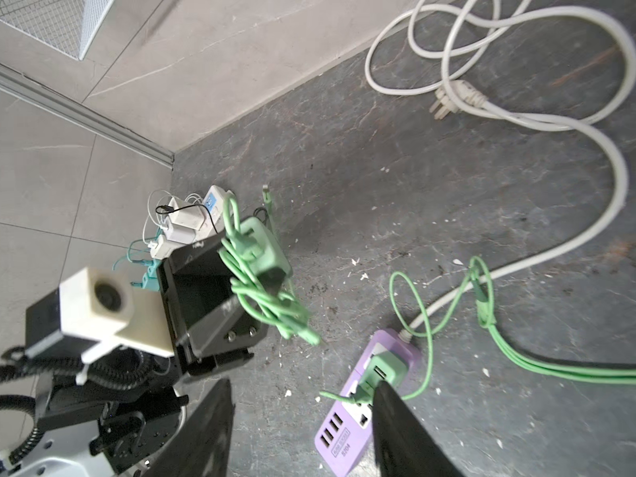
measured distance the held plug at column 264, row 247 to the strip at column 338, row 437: 10 in.
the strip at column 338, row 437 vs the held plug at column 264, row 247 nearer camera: The held plug.
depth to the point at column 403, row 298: 13 in.
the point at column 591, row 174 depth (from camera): 10 in.
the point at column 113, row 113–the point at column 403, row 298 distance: 32 in.
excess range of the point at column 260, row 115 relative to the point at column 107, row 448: 13 in.
